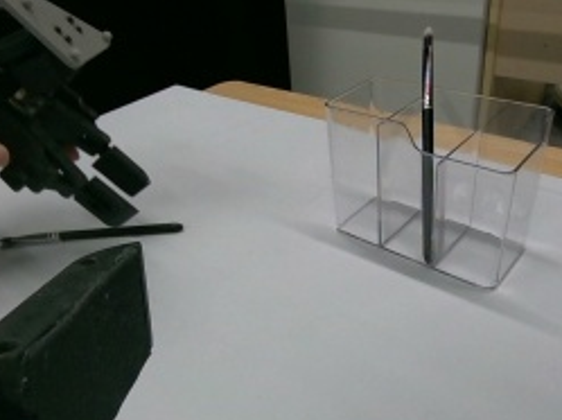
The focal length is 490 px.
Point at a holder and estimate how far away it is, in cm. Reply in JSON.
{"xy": [493, 132], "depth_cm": 31.1}
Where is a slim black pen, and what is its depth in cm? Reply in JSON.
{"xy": [161, 226], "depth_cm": 39.4}
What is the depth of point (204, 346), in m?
0.293
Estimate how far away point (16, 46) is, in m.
0.289
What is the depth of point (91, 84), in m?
1.332
